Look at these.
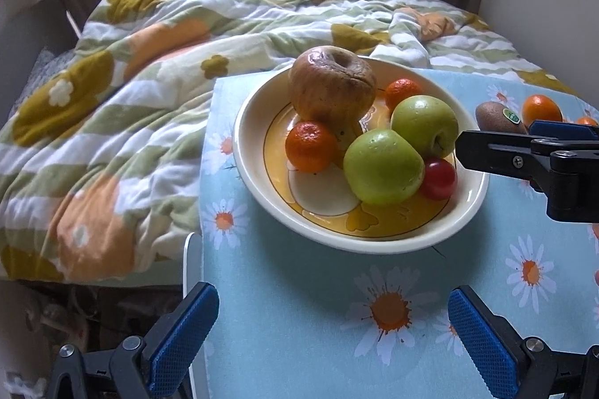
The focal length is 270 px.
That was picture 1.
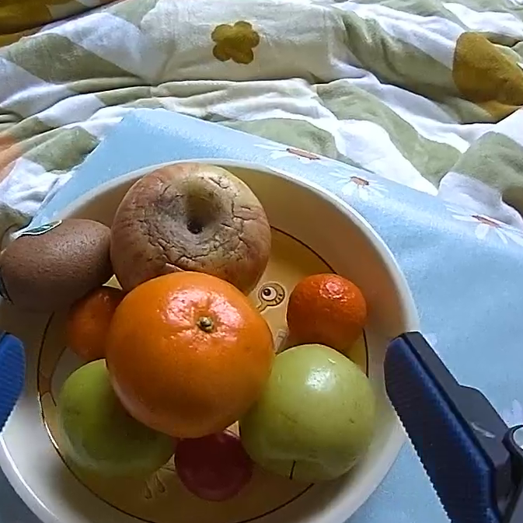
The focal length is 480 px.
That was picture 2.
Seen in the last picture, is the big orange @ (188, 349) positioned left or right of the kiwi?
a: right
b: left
a: right
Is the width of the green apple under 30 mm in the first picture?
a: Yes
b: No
b: No
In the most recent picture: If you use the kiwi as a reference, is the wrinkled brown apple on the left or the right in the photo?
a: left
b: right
b: right
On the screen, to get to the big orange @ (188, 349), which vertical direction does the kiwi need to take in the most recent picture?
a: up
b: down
b: down
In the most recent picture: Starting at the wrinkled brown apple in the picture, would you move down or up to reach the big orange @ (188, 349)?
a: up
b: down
b: down
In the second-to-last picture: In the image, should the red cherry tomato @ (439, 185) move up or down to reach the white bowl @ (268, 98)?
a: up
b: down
a: up
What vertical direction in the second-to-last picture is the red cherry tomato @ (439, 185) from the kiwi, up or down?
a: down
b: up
a: down
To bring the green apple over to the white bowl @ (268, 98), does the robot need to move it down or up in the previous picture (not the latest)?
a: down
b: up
b: up
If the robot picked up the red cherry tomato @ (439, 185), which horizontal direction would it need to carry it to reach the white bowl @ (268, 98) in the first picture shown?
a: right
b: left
b: left
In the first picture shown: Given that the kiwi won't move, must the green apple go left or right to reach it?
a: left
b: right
b: right
